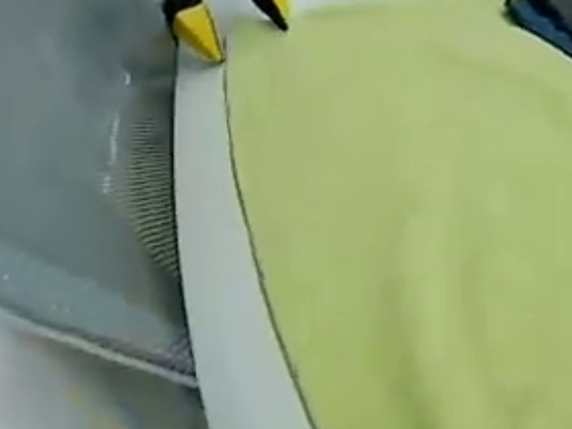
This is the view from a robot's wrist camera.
How far does point [403, 180] sit from the yellow garment seen at [495, 260]?
(A) 3.0 cm
(B) 17.4 cm
(C) 9.7 cm
(D) 5.4 cm
D
how far away is point [217, 107] from the camera in this shot
(A) 5.5 cm
(B) 25.6 cm
(C) 11.8 cm
(D) 2.5 cm
B
Which is more close to camera, the yellow garment seen at [495, 260] or point [370, 427]?
(A) point [370, 427]
(B) the yellow garment seen at [495, 260]
A
Is the camera closer to point [305, 346] than to point [403, 180]?
(A) No
(B) Yes
B
What's the camera depth reading for point [374, 5]?
(A) 31.3 cm
(B) 9.9 cm
(C) 17.6 cm
(D) 5.6 cm
A
distance camera point [515, 315]
(A) 29.8 cm
(B) 19.5 cm
(C) 12.8 cm
C
